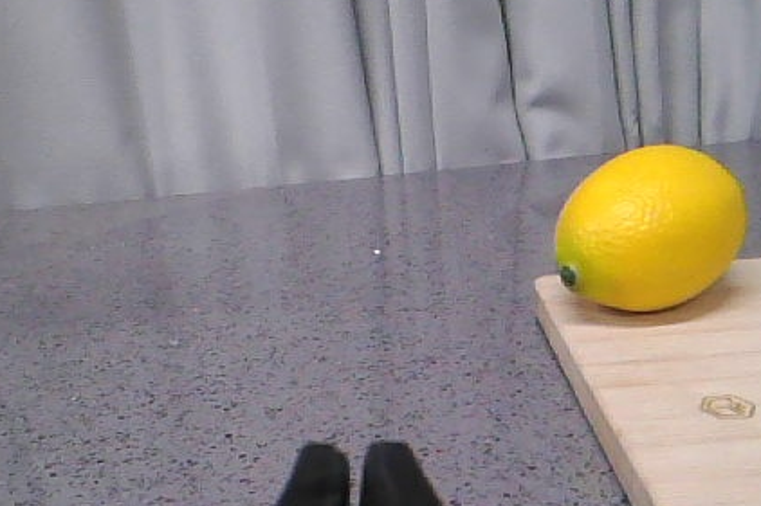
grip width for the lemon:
7.7 cm
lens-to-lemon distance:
35.0 cm
